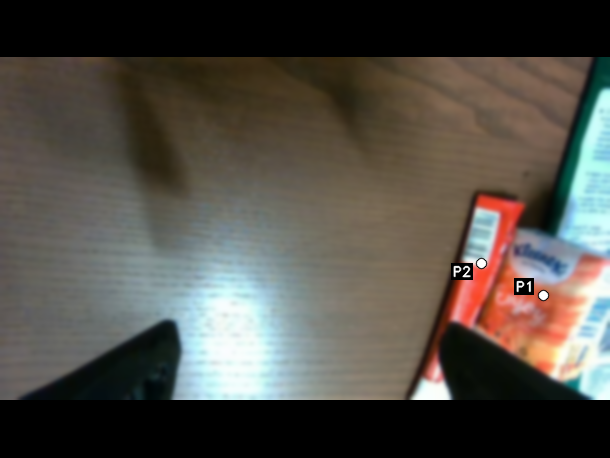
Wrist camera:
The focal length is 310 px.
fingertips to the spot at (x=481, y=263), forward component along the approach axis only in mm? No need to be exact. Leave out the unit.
84
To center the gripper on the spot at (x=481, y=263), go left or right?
right
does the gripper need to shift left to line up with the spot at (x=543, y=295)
No.
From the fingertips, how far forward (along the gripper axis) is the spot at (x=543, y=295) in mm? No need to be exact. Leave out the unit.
65
